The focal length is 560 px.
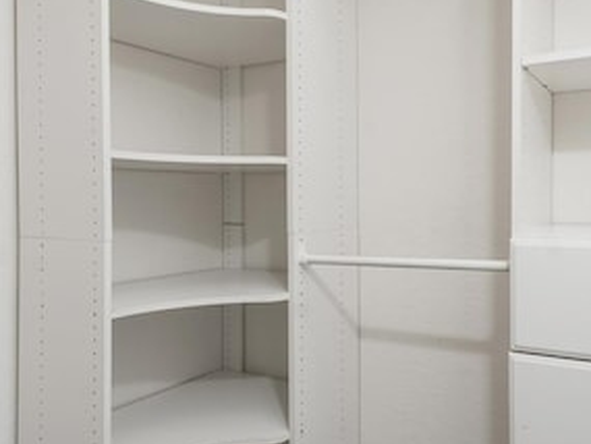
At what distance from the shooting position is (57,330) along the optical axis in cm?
146

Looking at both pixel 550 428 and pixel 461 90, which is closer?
pixel 550 428

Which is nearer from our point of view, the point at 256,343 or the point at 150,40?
the point at 150,40

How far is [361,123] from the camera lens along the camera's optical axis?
1798mm

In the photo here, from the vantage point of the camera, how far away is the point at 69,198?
141 cm

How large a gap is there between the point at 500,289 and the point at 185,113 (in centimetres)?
115

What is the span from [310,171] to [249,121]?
1.59 feet

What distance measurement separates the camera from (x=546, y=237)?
1.18 m

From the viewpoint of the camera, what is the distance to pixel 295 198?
156 cm

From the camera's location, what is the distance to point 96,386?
1.38 metres

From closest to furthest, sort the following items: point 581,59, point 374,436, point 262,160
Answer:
point 581,59 → point 262,160 → point 374,436

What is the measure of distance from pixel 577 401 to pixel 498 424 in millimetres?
516

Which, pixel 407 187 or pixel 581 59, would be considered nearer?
pixel 581 59

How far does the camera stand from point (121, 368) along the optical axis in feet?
5.79

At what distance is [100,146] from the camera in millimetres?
1331

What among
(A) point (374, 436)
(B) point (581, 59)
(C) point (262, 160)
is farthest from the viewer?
(A) point (374, 436)

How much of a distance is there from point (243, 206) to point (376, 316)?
0.61m

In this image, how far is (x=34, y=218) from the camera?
150 centimetres

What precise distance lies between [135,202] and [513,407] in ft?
3.96

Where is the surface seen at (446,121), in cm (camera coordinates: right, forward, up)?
(46, 163, 30)

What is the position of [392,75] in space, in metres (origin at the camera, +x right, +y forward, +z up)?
(0.31, 1.73, 0.46)

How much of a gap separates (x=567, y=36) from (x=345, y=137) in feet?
2.29

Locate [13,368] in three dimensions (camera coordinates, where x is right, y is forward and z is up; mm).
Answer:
(-708, 1563, -369)
